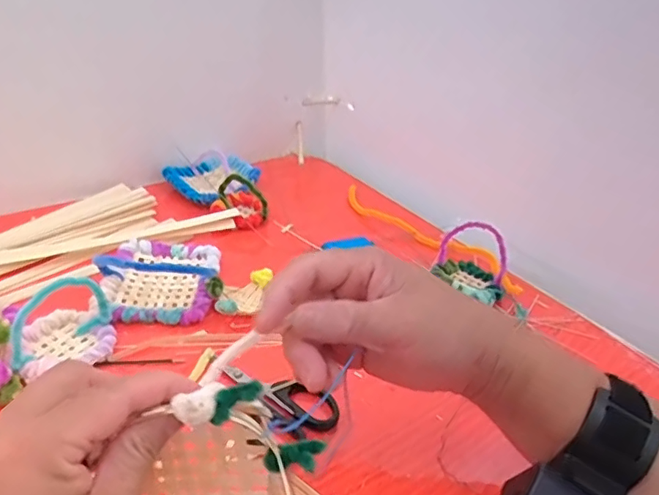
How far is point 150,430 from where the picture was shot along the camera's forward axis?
231mm

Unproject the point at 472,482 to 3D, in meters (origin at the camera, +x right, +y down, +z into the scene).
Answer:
(0.089, 0.145, 0.342)

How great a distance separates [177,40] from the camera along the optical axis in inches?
25.10

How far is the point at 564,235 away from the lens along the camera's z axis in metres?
0.464

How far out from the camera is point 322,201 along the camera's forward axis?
2.216ft

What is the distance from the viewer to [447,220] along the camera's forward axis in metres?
0.646

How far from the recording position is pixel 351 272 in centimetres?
29.1

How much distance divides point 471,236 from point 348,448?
0.294 metres

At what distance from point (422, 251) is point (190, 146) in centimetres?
33.4

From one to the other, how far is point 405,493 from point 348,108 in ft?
1.706

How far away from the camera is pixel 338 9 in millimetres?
705

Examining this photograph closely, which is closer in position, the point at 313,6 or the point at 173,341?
the point at 173,341

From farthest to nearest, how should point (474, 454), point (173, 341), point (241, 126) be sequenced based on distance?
1. point (241, 126)
2. point (173, 341)
3. point (474, 454)

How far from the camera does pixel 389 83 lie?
69.7cm

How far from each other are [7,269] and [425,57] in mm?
449

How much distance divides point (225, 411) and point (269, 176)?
485 millimetres

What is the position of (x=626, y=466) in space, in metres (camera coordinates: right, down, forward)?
(0.150, 0.111, 0.278)

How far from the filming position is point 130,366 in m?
0.398

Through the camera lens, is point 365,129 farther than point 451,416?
Yes

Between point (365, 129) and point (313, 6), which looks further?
point (365, 129)

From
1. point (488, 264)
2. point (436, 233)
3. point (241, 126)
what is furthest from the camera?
point (241, 126)

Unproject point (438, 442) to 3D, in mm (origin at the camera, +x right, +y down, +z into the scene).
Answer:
(73, 130, 367)

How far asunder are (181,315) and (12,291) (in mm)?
149
